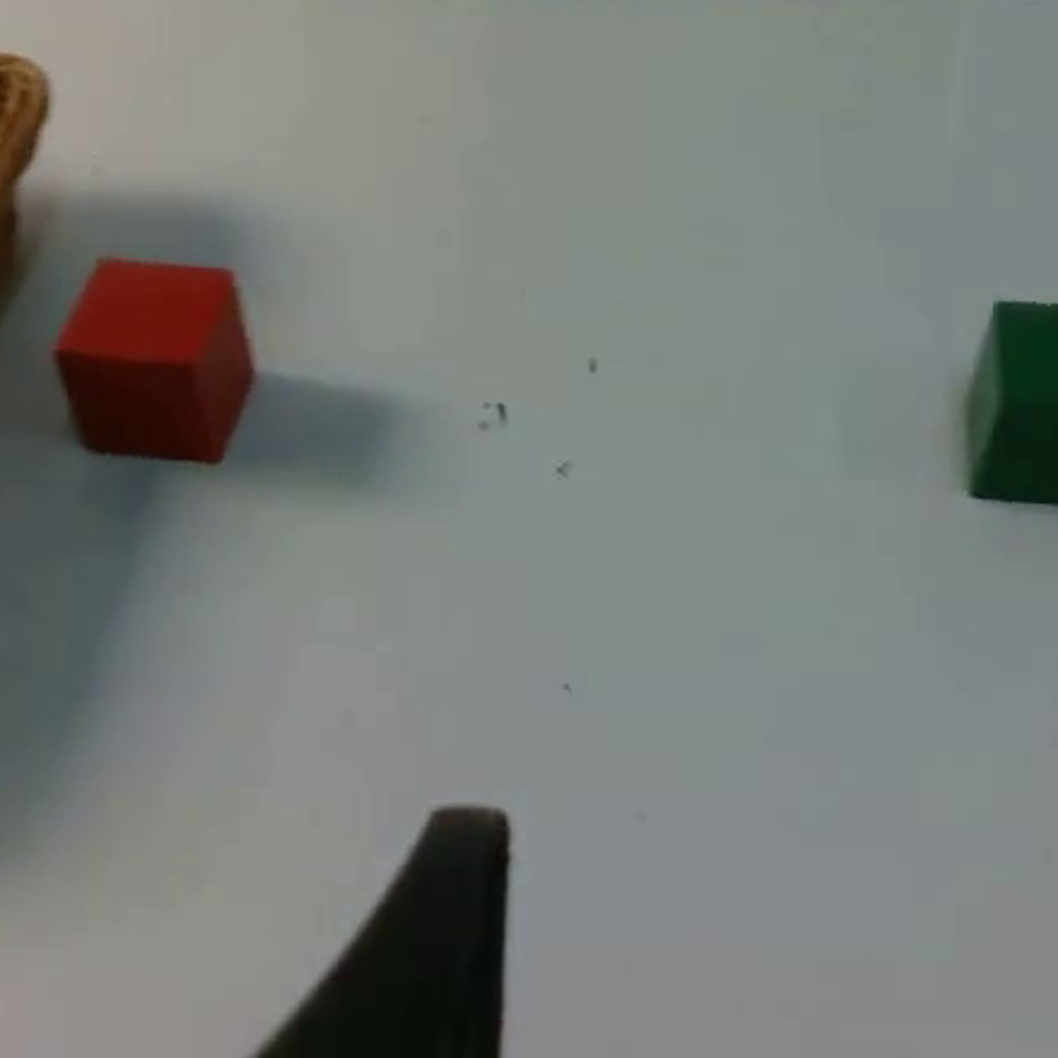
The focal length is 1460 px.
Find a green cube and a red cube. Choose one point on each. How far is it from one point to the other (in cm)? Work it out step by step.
Green cube: at (1056, 401), depth ≈ 47.7 cm
Red cube: at (155, 357), depth ≈ 49.5 cm
Gap in the image plane ≈ 29.7 cm
Depth gap = 49.5 - 47.7 = 1.8 cm
Distance = sqrt(gap in the image plane^2 + depth gap^2) = sqrt(29.7^2 + 1.8^2) = 29.8 cm
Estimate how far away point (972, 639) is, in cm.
47.4
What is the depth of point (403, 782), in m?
0.442
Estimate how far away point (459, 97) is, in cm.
68.4
